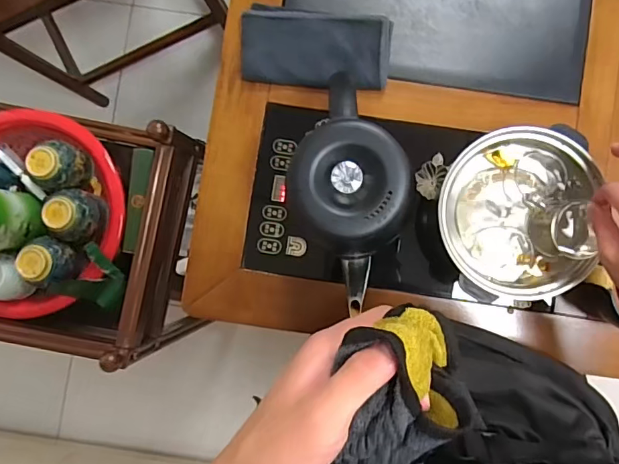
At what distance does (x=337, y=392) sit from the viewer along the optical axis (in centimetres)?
22.4

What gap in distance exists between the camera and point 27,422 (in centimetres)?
130.8

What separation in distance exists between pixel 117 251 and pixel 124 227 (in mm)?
35

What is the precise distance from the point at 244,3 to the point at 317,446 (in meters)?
0.515

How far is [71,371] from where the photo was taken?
1291 mm

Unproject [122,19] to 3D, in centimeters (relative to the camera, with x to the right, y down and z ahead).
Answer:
(-48.9, -56.8, 132.8)

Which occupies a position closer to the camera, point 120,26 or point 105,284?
point 105,284

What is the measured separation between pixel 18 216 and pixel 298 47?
0.442m

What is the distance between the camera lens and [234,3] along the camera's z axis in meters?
0.575

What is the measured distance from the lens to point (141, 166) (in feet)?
2.372

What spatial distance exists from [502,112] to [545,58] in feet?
0.281

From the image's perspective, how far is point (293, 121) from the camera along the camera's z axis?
0.576 m

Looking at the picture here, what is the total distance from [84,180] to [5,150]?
13.1cm

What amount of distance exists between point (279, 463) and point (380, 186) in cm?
24.0

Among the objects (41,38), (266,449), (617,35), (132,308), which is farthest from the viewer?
(41,38)

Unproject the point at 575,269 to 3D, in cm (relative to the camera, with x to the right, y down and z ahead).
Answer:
(26.1, 3.7, 43.5)

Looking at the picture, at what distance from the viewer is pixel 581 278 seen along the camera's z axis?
1.380 feet

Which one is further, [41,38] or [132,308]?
[41,38]

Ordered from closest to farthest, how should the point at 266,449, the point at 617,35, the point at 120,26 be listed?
the point at 266,449
the point at 617,35
the point at 120,26

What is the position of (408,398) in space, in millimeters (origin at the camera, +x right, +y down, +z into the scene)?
(50, 81, 230)

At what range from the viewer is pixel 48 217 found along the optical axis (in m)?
0.676

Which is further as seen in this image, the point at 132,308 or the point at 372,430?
the point at 132,308

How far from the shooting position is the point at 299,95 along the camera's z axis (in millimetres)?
577
